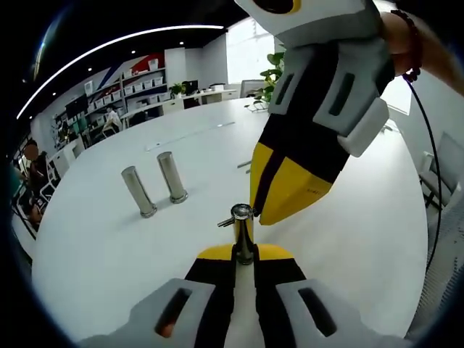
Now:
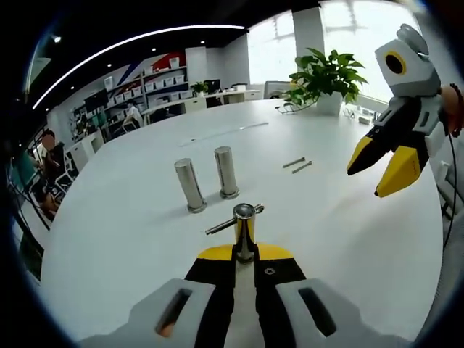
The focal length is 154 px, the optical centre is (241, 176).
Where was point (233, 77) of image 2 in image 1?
[212, 77]
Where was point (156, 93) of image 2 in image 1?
[136, 96]
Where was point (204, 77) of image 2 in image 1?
[182, 79]
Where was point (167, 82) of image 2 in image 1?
[145, 84]
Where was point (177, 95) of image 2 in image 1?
[156, 97]
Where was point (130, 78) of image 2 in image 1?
[109, 82]
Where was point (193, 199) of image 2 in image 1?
[142, 204]
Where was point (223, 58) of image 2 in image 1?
[202, 58]
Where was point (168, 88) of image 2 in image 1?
[147, 90]
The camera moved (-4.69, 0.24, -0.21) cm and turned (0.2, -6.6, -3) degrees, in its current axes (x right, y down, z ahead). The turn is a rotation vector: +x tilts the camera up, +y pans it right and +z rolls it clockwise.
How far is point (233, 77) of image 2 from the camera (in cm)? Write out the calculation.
In image 1: (212, 77)
Lens distortion: too large to triangulate
Estimated depth ~ 438.3 cm
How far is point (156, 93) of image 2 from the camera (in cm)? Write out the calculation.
In image 1: (136, 96)
Lens distortion: too large to triangulate
Estimated depth ~ 383.9 cm
